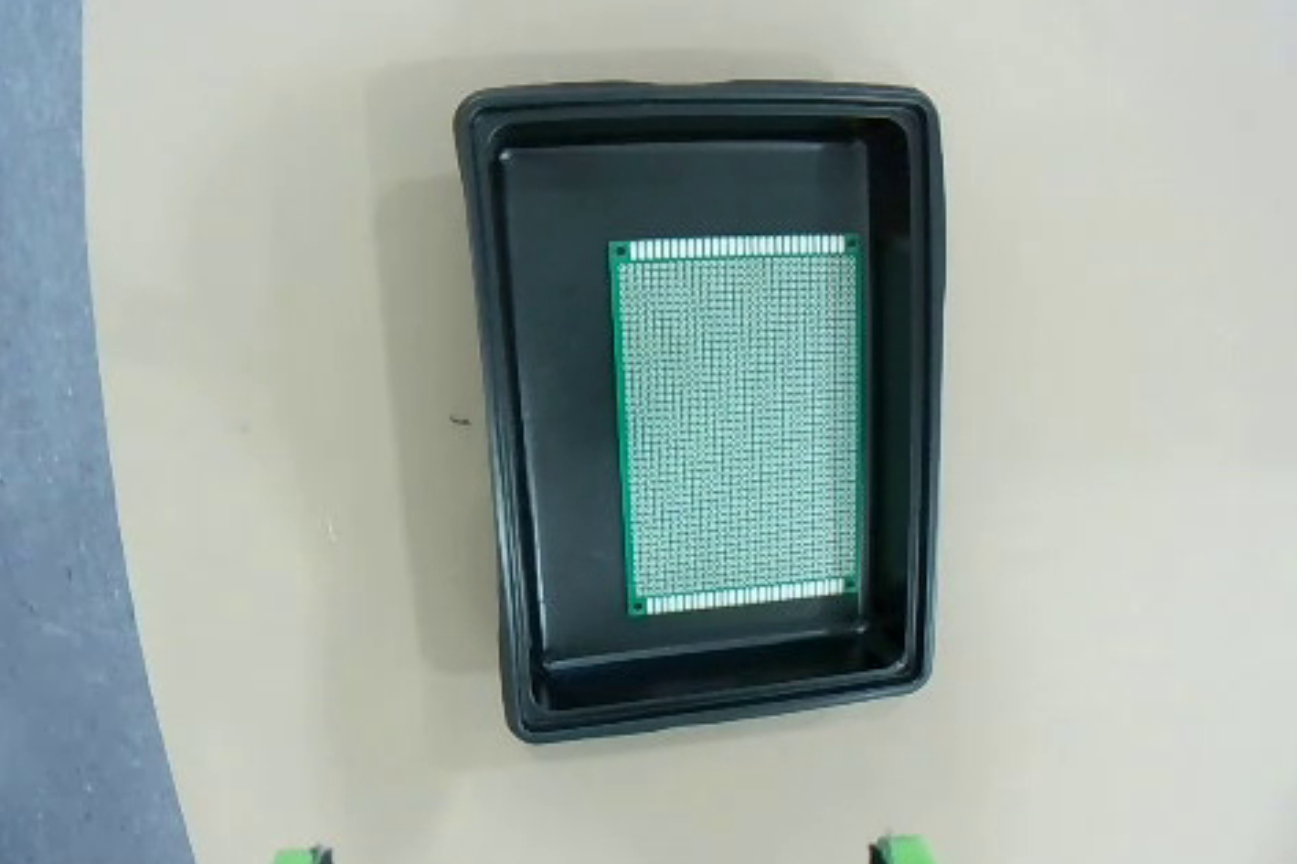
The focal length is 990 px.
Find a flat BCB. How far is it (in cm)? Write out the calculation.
Position in the image: (736, 426)
Edge pixels: (734, 236), (749, 606)
Size in the image = sqrt((749 - 734)**2 + (606 - 236)**2) = 370 px
Actual size ~ 12.0 cm
Depth = focal length * actual size / size in the image = 990 * 12.0 / 370 = 32.1 cm
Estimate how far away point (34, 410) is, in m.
1.06
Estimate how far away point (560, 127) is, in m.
0.25
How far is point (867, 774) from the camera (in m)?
0.36
